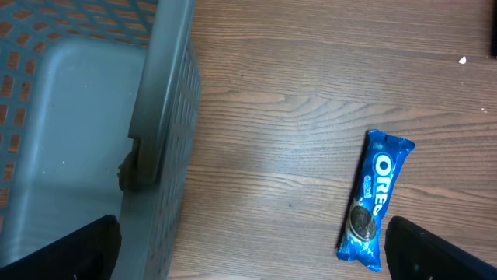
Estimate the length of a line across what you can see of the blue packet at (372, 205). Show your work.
Real span ≈ 18.6 cm
Edges: (357, 259), (392, 136)
Span in the image = √((392 − 357)² + (259 − 136)²) = 128 px
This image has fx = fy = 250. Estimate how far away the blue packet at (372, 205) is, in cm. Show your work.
Distance from the camera = focal length × real span ÷ span in the image = 250 × 18.6 ÷ 128 = 36.3 cm
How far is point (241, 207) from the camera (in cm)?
39.2
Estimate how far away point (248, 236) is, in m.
0.39
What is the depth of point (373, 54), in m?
0.40
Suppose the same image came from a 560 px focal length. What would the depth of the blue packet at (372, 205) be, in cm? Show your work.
Distance from the camera = focal length × real span ÷ span in the image = 560 × 18.6 ÷ 128 = 81.4 cm
